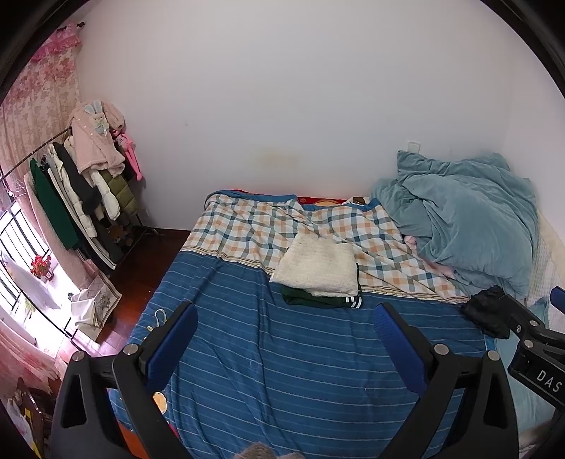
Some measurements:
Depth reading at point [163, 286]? 82.8 cm.
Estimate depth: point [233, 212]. 122.0 cm.
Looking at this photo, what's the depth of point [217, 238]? 106.1 cm.
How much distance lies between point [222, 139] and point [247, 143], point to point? 15.7 cm.
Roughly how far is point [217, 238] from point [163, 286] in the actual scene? 37.1 cm.
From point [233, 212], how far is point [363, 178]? 78.5 cm.
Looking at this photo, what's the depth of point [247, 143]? 116.2 cm.
